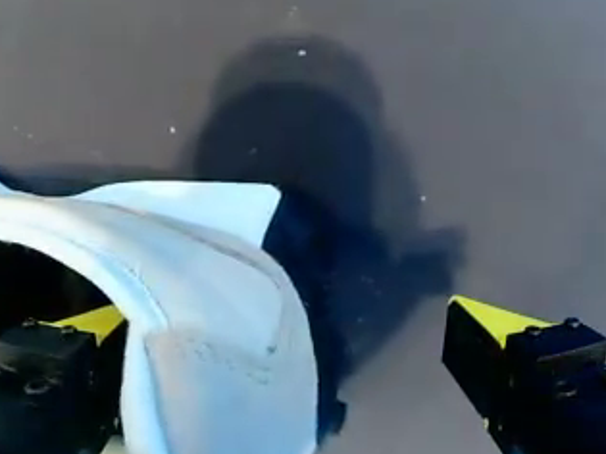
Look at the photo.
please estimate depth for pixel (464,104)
15.7 cm
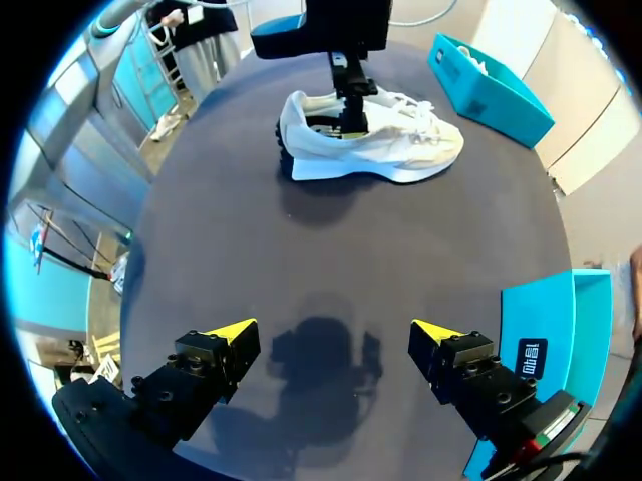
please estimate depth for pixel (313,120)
26.0 cm
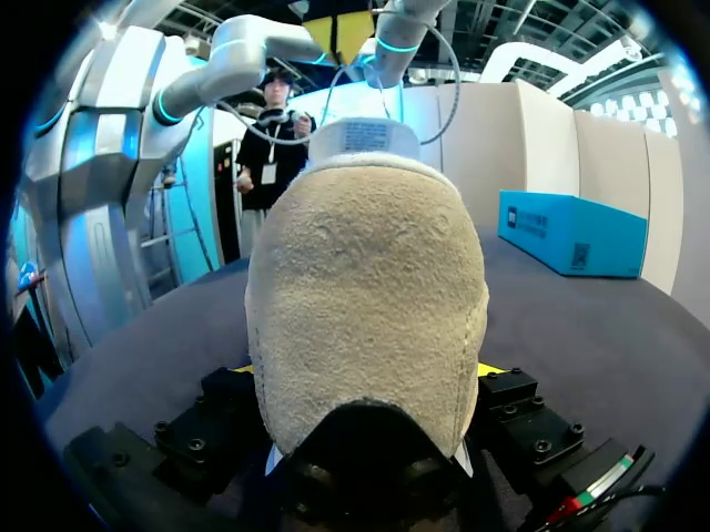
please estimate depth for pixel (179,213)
159.4 cm
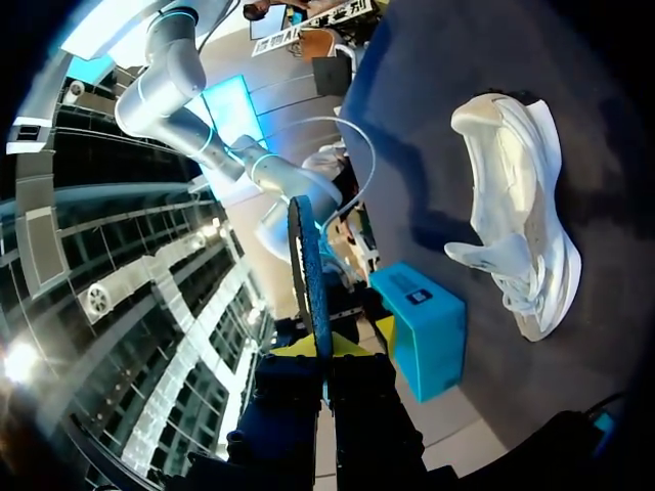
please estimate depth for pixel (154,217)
360.2 cm
